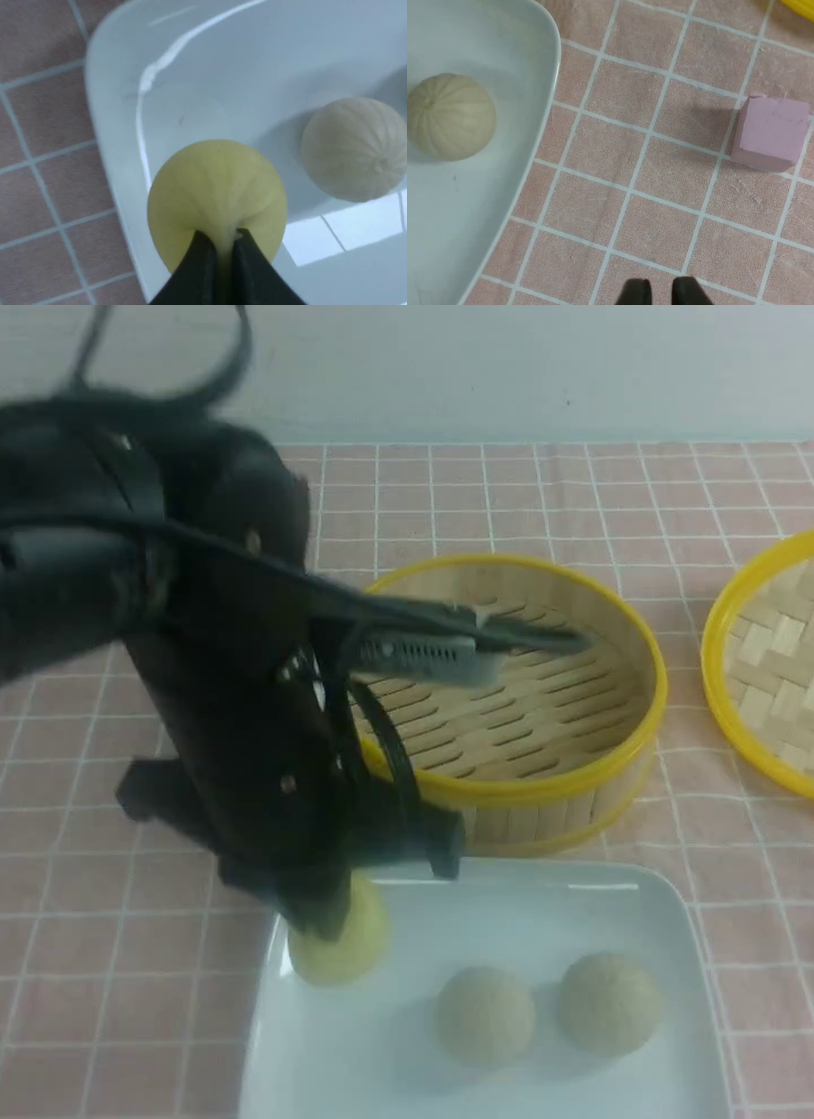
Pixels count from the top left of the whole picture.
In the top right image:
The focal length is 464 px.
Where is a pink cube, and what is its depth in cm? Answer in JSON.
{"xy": [769, 132], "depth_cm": 26.4}
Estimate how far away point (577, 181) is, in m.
0.302
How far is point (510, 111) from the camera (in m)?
0.301
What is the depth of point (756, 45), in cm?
30.7
